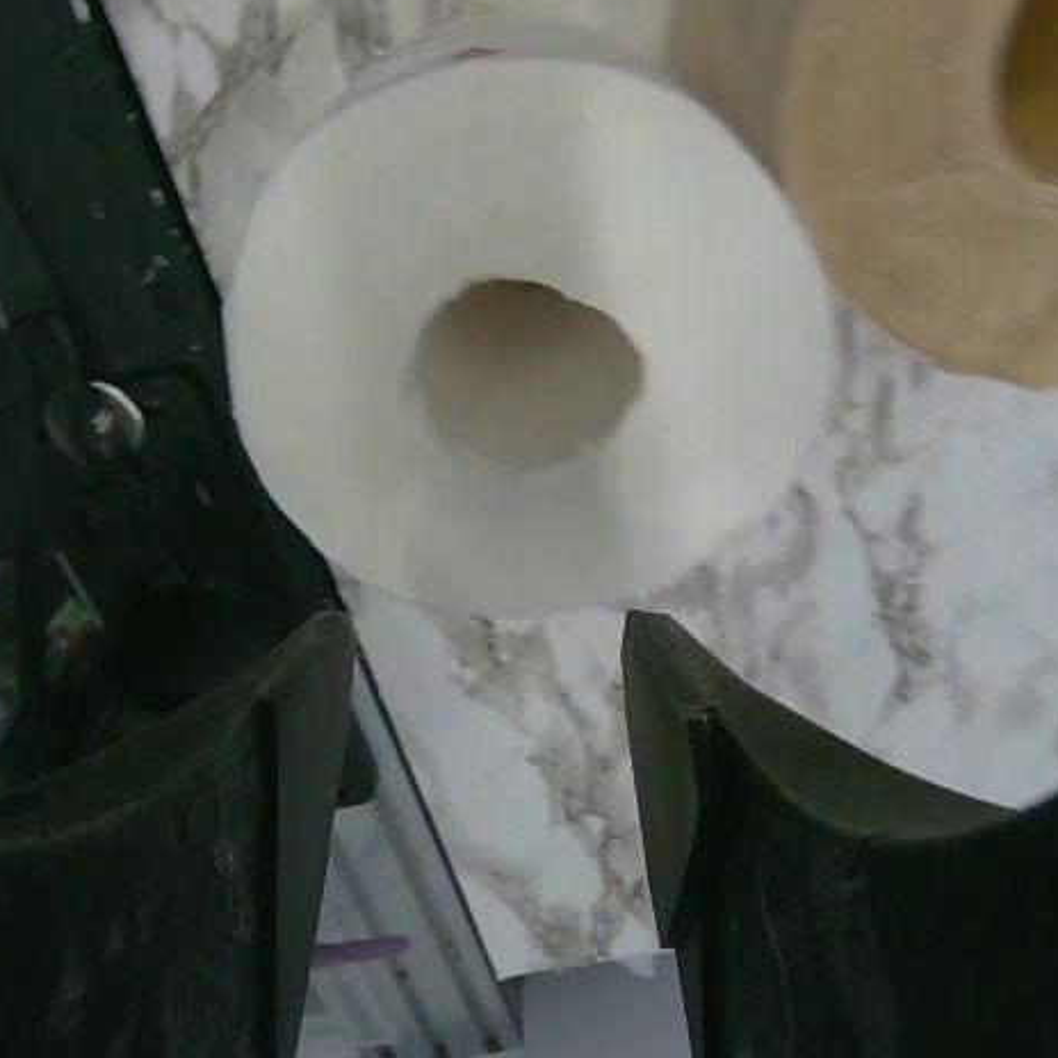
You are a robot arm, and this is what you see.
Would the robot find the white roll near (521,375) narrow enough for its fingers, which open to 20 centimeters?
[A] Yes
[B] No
[A] Yes
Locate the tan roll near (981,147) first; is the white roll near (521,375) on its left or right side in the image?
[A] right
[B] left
[B] left
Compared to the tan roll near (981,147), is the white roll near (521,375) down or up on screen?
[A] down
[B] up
[A] down
